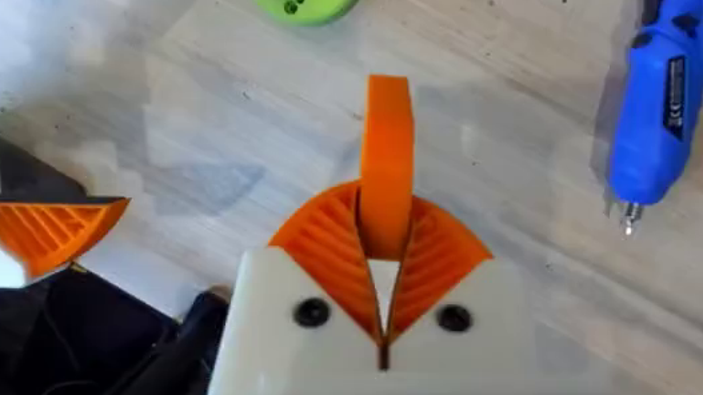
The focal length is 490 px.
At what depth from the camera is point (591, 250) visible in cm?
36.6

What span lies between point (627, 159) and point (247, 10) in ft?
0.962

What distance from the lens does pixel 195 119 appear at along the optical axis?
1.314ft

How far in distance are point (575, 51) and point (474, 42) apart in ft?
0.234

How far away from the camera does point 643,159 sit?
308mm

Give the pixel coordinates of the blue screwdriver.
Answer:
(670, 83)

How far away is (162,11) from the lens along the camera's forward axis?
1.270ft

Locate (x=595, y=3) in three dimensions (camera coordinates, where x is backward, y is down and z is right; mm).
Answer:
(-333, -135, 170)

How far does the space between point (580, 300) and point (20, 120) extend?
48.7cm

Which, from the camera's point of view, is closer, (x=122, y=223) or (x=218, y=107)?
(x=218, y=107)

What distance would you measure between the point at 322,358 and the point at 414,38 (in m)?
0.289

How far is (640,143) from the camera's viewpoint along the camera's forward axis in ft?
1.011

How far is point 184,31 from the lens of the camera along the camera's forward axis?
38.7cm

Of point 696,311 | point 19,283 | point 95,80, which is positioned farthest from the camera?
point 95,80

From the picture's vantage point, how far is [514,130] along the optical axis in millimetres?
359

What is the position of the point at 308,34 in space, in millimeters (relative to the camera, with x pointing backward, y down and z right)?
(-371, -124, -32)

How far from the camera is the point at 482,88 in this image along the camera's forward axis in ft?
1.172

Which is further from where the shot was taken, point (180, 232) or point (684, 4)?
point (180, 232)
